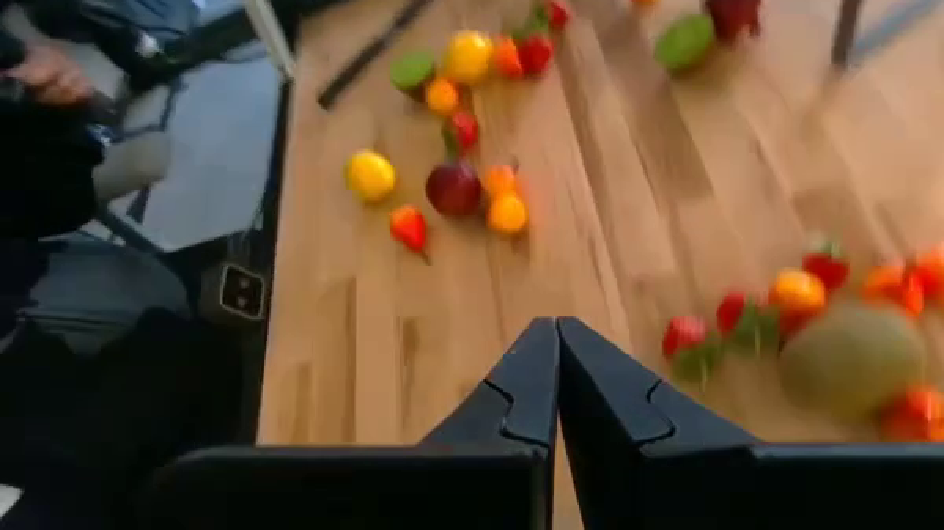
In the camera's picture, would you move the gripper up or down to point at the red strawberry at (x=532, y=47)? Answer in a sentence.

To point right at the red strawberry at (x=532, y=47), the image-frame shift for the gripper is up.

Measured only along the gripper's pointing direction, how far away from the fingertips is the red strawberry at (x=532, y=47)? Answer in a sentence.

In the gripper's forward direction, the gap from the tips to the red strawberry at (x=532, y=47) measures 40.7 cm.

